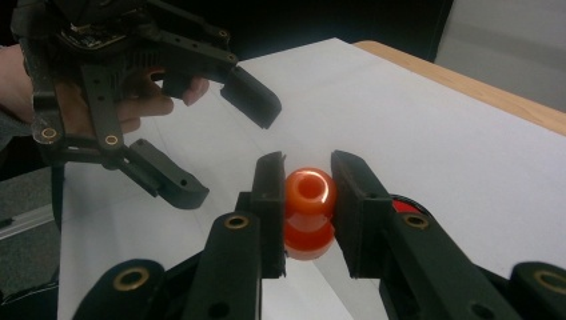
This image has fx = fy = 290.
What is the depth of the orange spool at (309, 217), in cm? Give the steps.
Physical span ≈ 3.1 cm
Opposite edges: (309, 259), (311, 169)
Apparent span = √((311 − 309)² + (259 − 169)²) = 90 px
Depth = focal length × physical span / apparent span = 290 × 3.1 / 90 = 10.0 cm
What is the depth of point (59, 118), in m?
0.120
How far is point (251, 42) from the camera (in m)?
0.730
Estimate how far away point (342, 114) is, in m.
0.378
